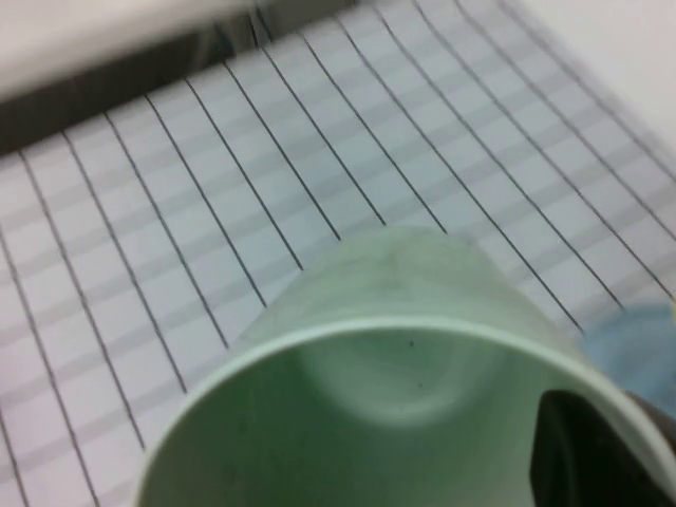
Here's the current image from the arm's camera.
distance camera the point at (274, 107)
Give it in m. 0.588 m
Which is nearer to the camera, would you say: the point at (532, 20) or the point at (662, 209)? the point at (662, 209)
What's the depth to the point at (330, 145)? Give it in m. 0.568 m
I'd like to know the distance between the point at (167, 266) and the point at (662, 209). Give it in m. 0.408 m
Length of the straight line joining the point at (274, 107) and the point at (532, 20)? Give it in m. 0.281 m
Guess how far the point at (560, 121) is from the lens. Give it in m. 0.581 m
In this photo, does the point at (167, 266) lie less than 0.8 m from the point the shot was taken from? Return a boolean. true
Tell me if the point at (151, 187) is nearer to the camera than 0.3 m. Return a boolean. false
